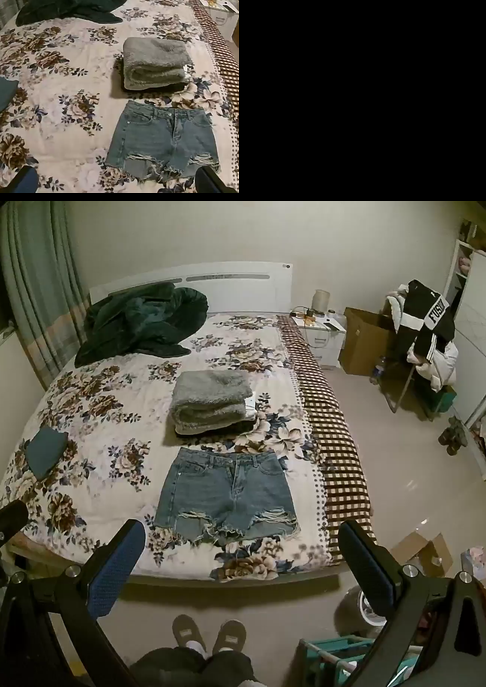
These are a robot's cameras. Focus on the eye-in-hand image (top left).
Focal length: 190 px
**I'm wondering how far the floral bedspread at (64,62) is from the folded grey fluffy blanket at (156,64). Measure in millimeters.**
The 3D distance between the folded grey fluffy blanket at (156,64) and the floral bedspread at (64,62) comes to 583 mm.

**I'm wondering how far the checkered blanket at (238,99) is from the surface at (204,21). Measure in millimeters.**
The 3D distance between the surface at (204,21) and the checkered blanket at (238,99) comes to 838 mm.

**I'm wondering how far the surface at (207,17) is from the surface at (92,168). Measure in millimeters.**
The 3D distance between the surface at (92,168) and the surface at (207,17) comes to 1558 mm.

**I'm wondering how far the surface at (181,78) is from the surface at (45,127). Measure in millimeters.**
The 3D distance between the surface at (45,127) and the surface at (181,78) comes to 684 mm.

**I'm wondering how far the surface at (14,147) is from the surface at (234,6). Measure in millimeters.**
The 3D distance between the surface at (234,6) and the surface at (14,147) comes to 2545 mm.

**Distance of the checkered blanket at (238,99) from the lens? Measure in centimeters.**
The checkered blanket at (238,99) appears at a camera distance of 90.9 cm.

